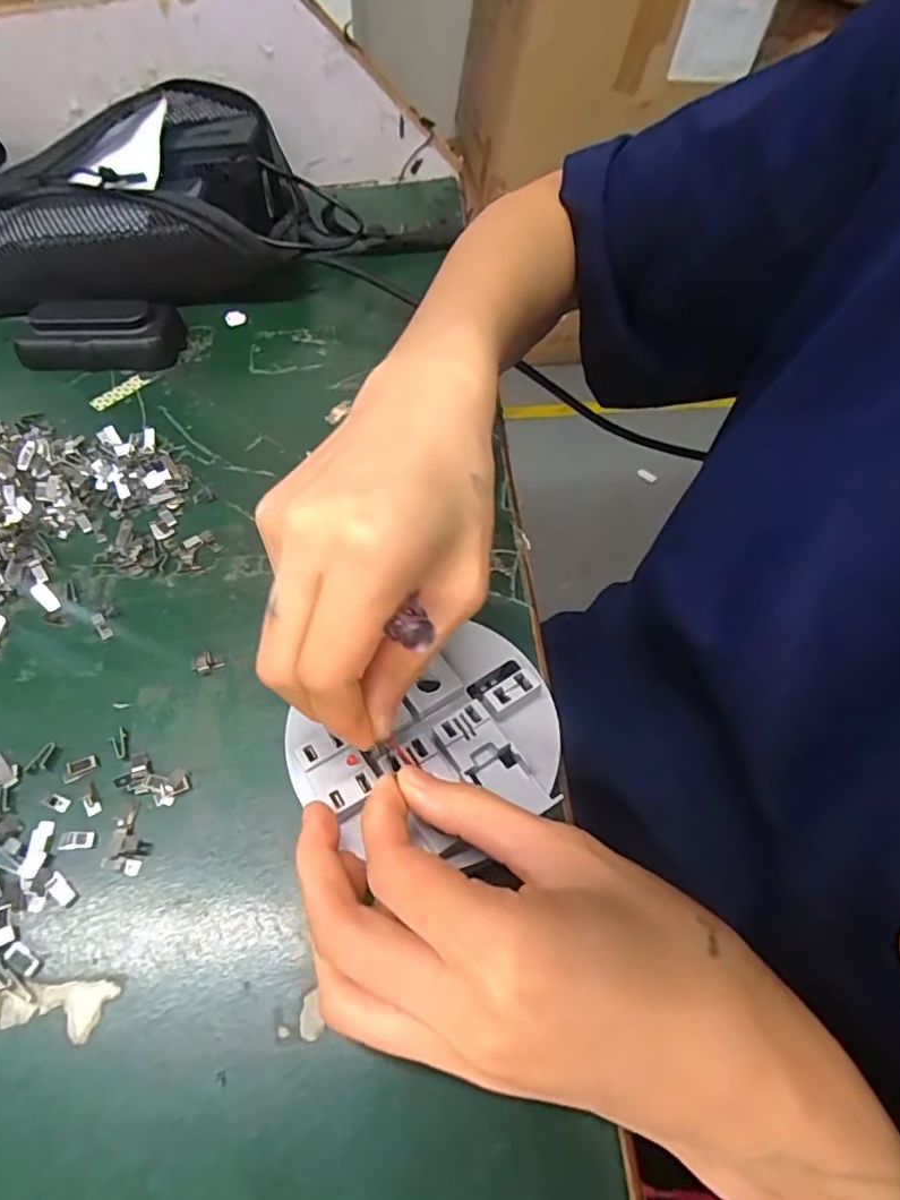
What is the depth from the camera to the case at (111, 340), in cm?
41.5
